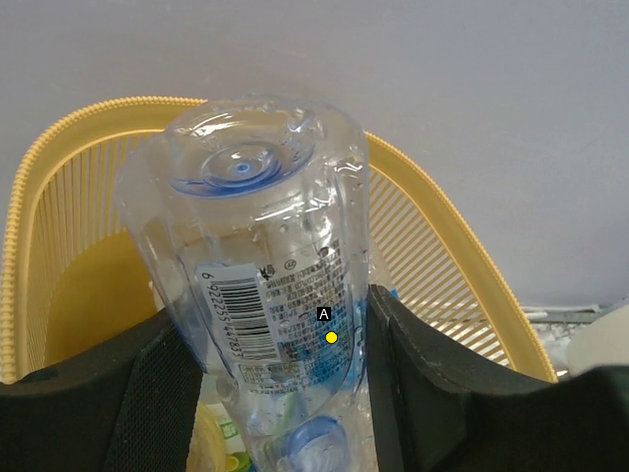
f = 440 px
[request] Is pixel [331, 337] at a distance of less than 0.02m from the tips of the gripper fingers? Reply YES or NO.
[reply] NO
